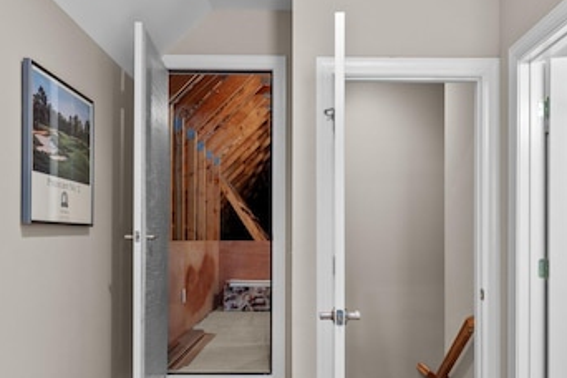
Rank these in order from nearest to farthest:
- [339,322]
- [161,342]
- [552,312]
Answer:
[339,322], [552,312], [161,342]

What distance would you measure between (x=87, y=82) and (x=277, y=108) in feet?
4.32

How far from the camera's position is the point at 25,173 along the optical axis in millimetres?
2223

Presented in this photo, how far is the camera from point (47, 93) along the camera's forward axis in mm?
2423

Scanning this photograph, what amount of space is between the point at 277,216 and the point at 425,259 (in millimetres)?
998

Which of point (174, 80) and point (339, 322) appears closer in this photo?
point (339, 322)

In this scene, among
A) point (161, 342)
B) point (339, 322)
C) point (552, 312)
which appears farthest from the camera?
point (161, 342)

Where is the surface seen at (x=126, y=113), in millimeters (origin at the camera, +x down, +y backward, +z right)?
(-414, -3514, -874)

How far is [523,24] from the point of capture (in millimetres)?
2617

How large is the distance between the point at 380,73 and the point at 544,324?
136 cm

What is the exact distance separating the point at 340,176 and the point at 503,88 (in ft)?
3.88

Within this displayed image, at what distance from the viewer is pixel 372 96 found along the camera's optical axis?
13.1ft

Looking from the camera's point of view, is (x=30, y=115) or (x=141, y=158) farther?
(x=141, y=158)

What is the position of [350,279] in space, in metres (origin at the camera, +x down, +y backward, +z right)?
(0.59, -3.92, 0.44)

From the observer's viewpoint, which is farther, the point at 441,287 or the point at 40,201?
the point at 441,287

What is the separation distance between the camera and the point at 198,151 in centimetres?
392

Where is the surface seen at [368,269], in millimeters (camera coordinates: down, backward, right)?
(525, -3897, 558)

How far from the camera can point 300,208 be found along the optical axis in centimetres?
289

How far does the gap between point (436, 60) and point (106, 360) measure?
2.23 meters

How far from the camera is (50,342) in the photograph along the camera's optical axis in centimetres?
244

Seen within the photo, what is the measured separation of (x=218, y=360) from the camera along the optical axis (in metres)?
3.80

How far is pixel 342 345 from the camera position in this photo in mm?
2092

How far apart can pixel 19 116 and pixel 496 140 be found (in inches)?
79.3
